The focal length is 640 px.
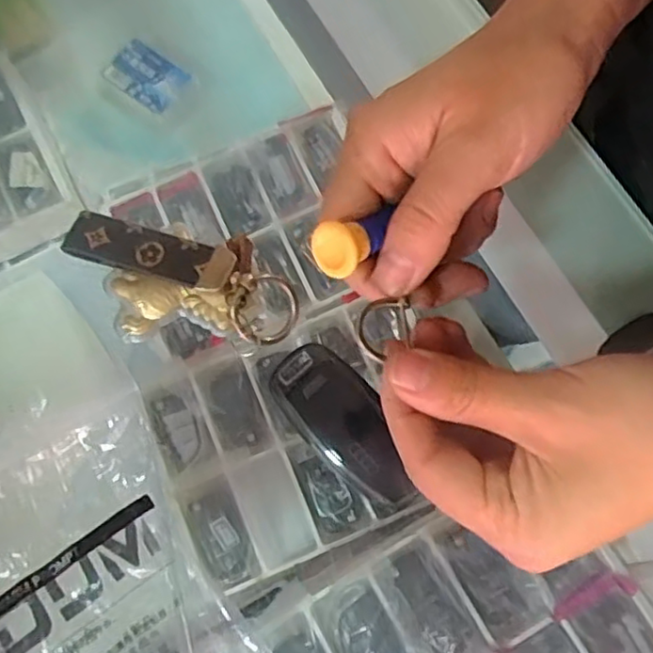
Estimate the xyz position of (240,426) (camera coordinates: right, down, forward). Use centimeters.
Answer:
(-6.9, 8.0, 51.4)

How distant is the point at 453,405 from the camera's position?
19.6 centimetres

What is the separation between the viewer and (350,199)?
209 mm

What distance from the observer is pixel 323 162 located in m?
0.597

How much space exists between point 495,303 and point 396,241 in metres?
0.135

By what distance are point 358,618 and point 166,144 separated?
1.521 ft

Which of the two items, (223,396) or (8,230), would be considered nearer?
(223,396)

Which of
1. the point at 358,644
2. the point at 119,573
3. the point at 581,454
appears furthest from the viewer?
the point at 358,644

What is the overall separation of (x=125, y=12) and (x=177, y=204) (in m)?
0.269

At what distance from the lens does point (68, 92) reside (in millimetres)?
666

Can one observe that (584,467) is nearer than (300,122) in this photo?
Yes

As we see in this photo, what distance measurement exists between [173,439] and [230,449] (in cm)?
4.7

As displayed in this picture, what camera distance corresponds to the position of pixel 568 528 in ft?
0.599

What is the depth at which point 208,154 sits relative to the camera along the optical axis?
0.601 meters

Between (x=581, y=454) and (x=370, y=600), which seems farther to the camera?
(x=370, y=600)

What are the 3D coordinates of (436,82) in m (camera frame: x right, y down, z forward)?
(0.035, -0.077, 0.203)

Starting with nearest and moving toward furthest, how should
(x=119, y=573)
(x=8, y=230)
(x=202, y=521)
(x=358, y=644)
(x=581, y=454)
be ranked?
(x=581, y=454) → (x=119, y=573) → (x=358, y=644) → (x=202, y=521) → (x=8, y=230)

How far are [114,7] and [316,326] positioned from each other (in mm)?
445

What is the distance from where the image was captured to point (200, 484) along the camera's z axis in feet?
1.670

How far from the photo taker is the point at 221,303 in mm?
289

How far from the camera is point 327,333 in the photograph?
54.0cm

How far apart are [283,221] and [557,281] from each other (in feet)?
1.037

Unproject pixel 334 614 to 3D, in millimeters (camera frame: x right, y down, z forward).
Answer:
(5, 186, 415)
